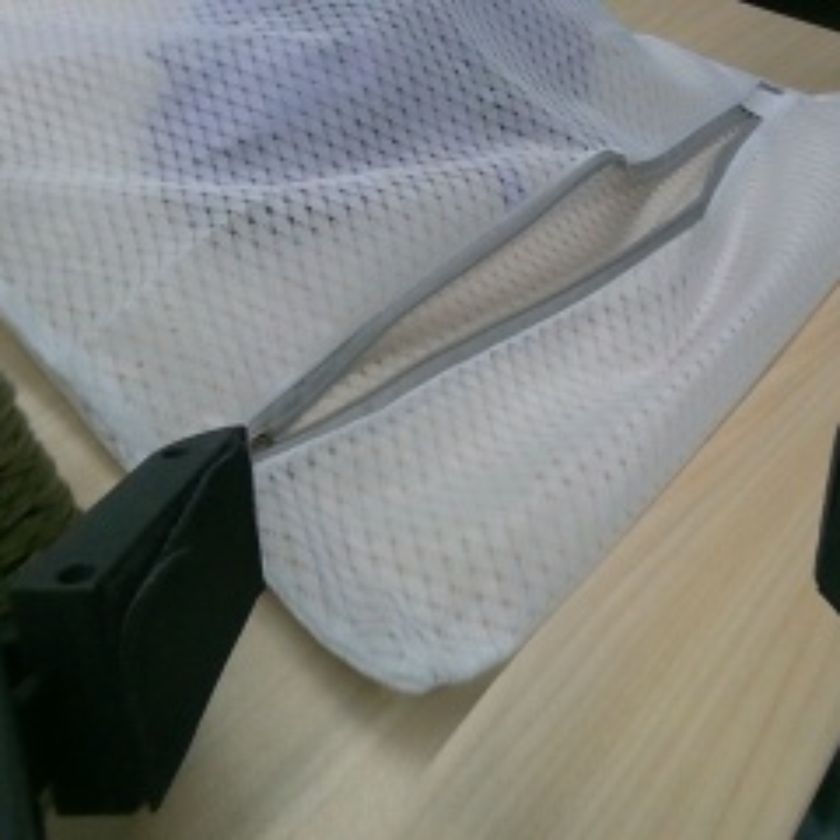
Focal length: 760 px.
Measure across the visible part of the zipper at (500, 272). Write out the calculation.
Real size ≈ 3.8 cm
Endpoints: (479, 242), (535, 323)
Size in the image = √((535 - 479)² + (323 - 242)²) = 98 px
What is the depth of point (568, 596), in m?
0.200
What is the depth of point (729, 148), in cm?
36.2
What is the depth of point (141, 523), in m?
0.073
